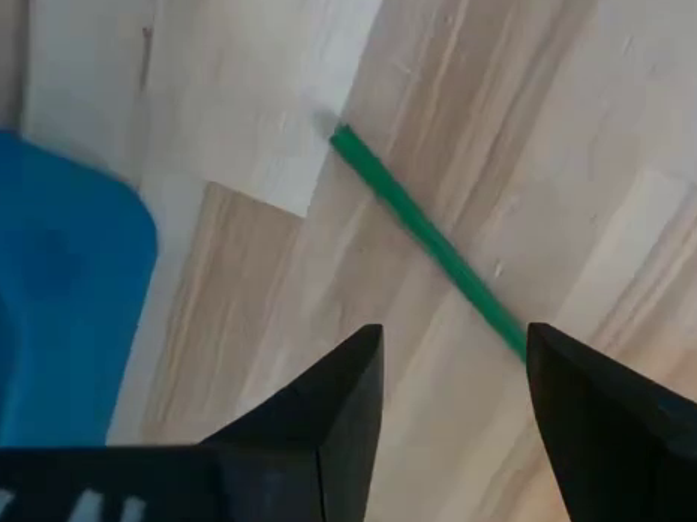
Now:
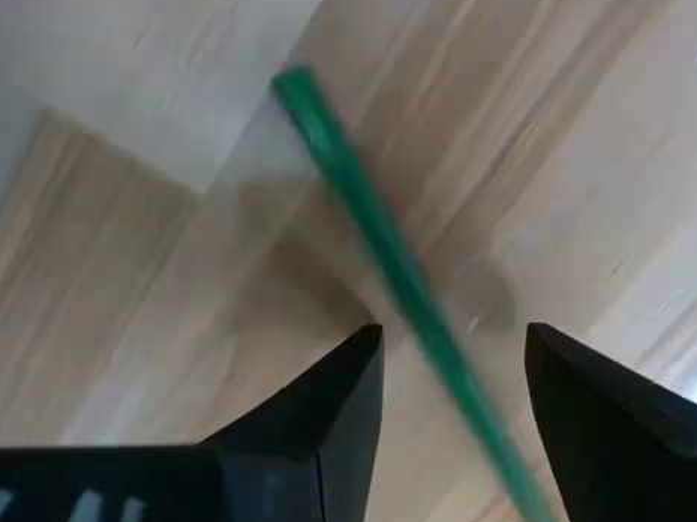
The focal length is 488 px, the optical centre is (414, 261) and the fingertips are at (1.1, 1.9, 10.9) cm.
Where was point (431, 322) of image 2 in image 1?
[465, 278]
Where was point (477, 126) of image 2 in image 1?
[471, 134]
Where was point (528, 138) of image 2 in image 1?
[509, 133]
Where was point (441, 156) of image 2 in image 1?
[450, 160]
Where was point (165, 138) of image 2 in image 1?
[275, 186]
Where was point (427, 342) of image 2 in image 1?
[465, 292]
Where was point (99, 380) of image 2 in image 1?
[261, 344]
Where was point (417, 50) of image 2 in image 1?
[420, 95]
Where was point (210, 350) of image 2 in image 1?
[326, 314]
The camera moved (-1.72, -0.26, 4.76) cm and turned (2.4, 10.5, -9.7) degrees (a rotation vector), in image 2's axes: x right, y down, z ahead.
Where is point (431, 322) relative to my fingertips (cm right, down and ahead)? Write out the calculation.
Match in image 1: (465, 278)
Lens distortion: small
Corrected for the turn = (465, 278) rotated by (-2.4, -10.5, 9.7) degrees = (370, 299)
Shift in x = 370 - 431 = -61 px
Pixels from centre = 370 - 414 = -44 px
Depth = (focal length × move right - pixels from centre × move ahead) / shift = (488 × (-1.72) - (-44) × 4.76) / (-61) = (-839.36 - (-209.44)) / (-61) = -629.92 / (-61) = 10.3 cm
Right of the camera = (x - centre x) × depth / focal length = (431 - 414) × 10.3 / 488 = 0.4 cm
Down from the camera = (y - centre y) × depth / focal length = (322 - 261) × 10.3 / 488 = 1.3 cm
From the fingertips = (right, down, depth) - fingertips = (0.4, 1.3, 10.3) - (1.1, 1.9, 10.9) = (-0.7, -0.6, -0.6) cm
Is that point where the fingertips would close? yes
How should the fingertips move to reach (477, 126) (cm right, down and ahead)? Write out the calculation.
Match in image 1: (471, 134)
Lens distortion: small
Corrected for the turn = (471, 134) rotated by (-2.4, -10.5, 9.7) degrees = (400, 160)
Shift in x = 400 - 477 = -77 px
Pixels from centre = 400 - 414 = -14 px
Depth = (focal length × move right - pixels from centre × move ahead) / shift = (488 × (-1.72) - (-14) × 4.76) / (-77) = (-839.36 - (-66.64)) / (-77) = -772.72 / (-77) = 10.0 cm
Right of the camera = (x - centre x) × depth / focal length = (477 - 414) × 10.0 / 488 = 1.3 cm
Down from the camera = (y - centre y) × depth / focal length = (126 - 261) × 10.0 / 488 = -2.8 cm
From the fingertips = (right, down, depth) - fingertips = (1.3, -2.8, 10.0) - (1.1, 1.9, 10.9) = (0.2, -4.7, -0.9) cm
Is that point where the fingertips would close? no
